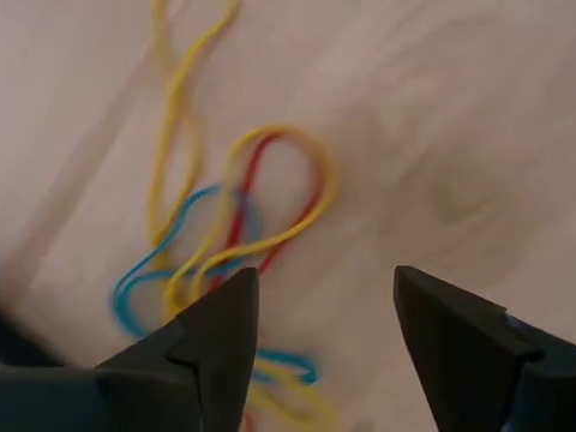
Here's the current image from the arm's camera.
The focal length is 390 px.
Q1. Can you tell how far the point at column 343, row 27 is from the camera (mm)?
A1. 126mm

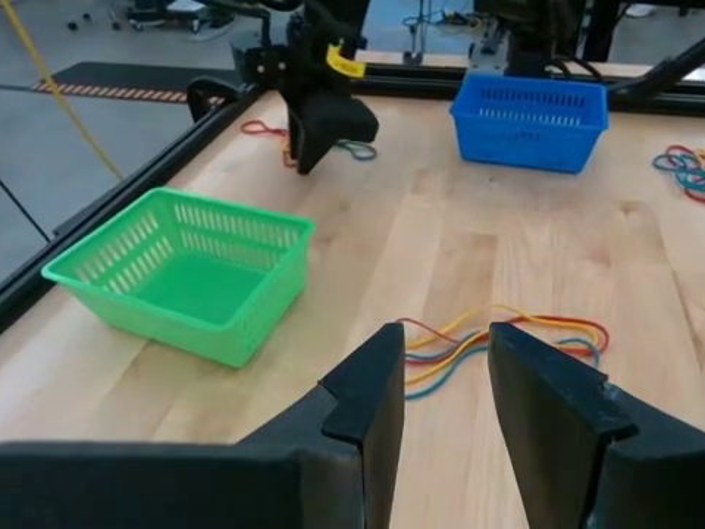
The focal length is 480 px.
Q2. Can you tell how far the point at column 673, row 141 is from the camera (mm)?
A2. 505mm

